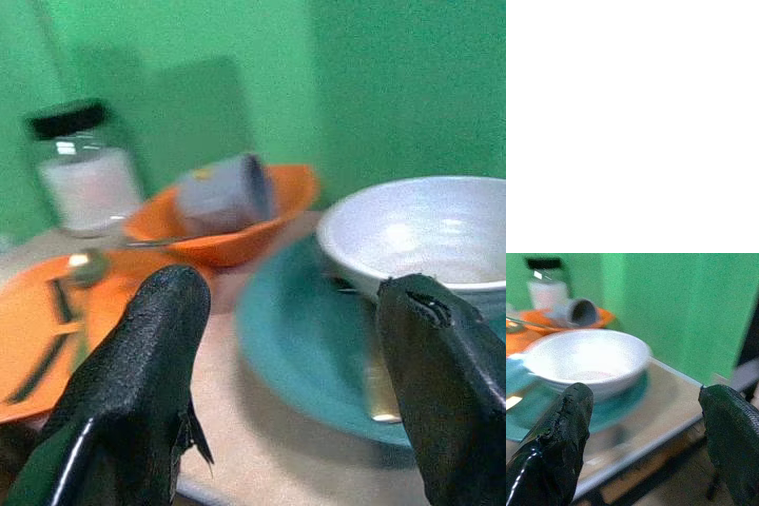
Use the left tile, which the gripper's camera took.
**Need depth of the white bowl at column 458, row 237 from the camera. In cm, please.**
Roughly 31.2 centimeters.

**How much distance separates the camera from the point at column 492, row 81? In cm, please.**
Roughly 34.8 centimeters.

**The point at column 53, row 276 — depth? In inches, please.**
Roughly 17.2 inches.

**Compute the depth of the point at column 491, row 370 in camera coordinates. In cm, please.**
Roughly 6.3 centimeters.

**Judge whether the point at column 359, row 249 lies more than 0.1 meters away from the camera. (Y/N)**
Y.

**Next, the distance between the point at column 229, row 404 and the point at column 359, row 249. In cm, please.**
Roughly 13.6 centimeters.

